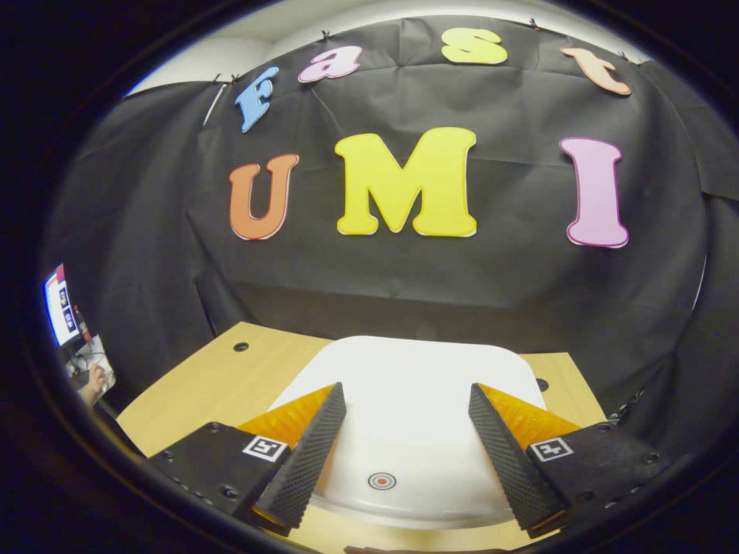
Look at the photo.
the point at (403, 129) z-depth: 487 mm.
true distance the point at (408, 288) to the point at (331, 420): 507 mm.
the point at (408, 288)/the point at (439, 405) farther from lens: The point at (408, 288).
